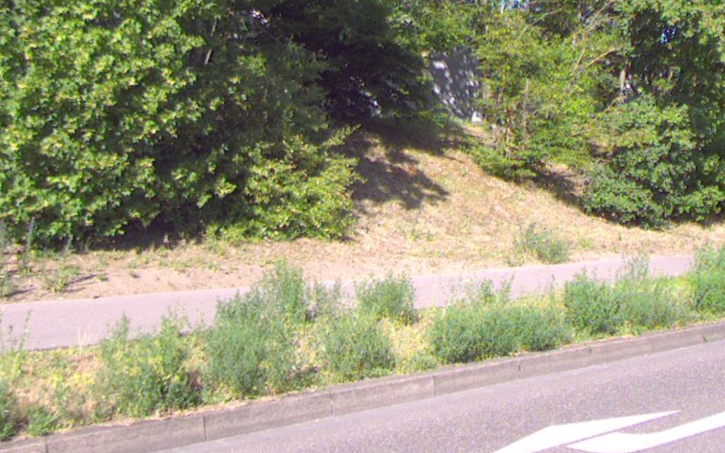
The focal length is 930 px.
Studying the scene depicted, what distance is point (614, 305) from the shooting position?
885 cm

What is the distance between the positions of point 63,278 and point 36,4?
332 cm

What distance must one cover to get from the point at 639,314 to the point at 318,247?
4.89 meters

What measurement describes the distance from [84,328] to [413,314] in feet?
10.1

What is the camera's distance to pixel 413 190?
16.2 m

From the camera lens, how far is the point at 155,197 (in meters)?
11.2

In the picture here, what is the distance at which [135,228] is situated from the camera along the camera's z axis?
11.7 meters

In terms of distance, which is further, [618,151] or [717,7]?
[618,151]

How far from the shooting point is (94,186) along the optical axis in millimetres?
10421

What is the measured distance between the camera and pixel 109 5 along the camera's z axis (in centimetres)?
1024

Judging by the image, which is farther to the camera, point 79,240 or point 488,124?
point 488,124

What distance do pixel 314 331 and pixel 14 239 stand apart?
4.16 m

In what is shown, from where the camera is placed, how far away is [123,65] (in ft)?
33.0

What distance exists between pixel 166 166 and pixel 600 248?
26.1 feet

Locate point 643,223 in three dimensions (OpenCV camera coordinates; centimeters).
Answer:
(555, -7, 1857)

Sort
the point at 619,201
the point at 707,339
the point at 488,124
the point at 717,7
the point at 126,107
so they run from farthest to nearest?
the point at 488,124 → the point at 619,201 → the point at 717,7 → the point at 126,107 → the point at 707,339

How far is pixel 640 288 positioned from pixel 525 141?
29.1 feet

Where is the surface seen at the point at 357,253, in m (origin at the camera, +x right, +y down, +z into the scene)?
(-0.07, 0.35, 12.73)

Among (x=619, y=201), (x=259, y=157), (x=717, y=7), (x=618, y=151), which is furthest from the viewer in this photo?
(x=618, y=151)

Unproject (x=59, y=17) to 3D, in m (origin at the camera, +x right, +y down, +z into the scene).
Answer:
(-3.46, -2.29, 10.40)

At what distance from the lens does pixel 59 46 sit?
9.67 meters

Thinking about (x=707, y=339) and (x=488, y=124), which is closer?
(x=707, y=339)

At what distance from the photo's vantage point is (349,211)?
13.6 m
